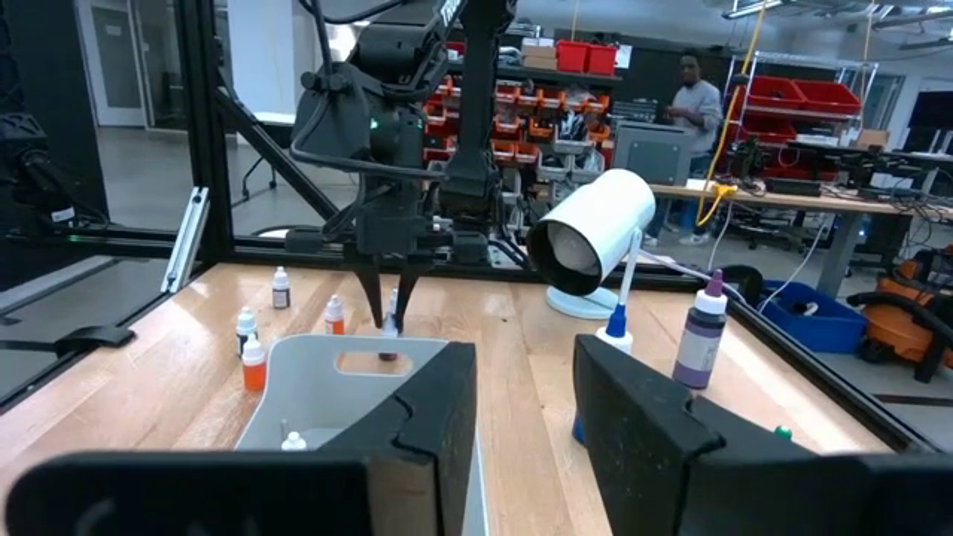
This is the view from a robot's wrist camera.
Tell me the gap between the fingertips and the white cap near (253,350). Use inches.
14.2 inches
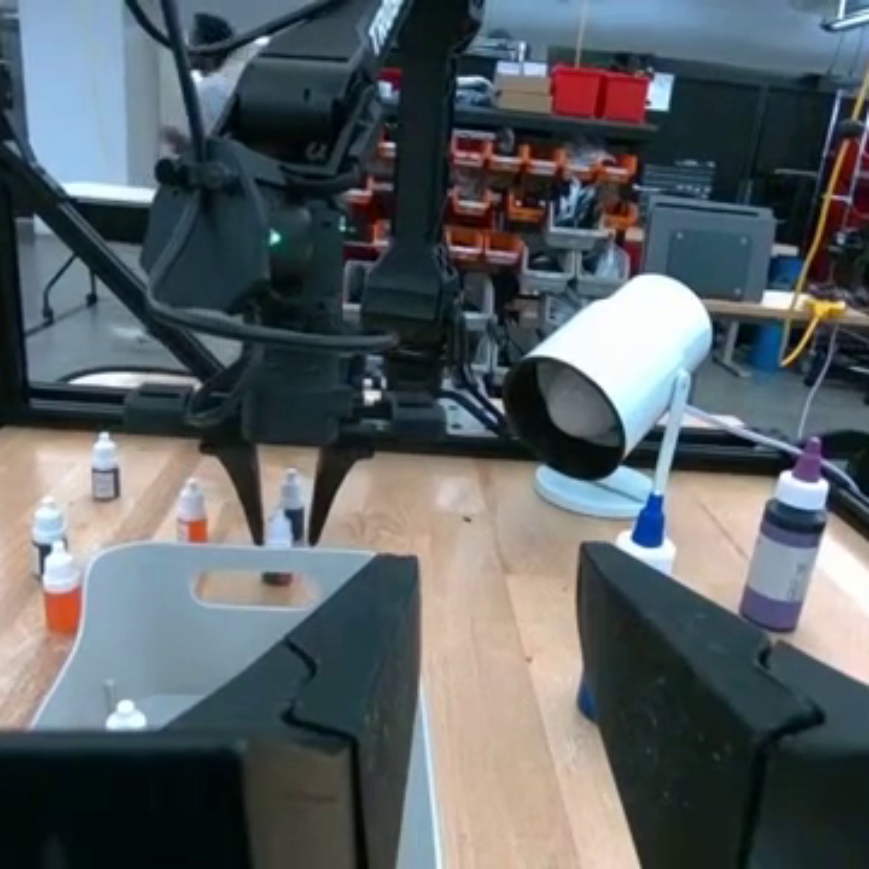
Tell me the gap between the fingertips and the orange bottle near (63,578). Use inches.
14.2 inches
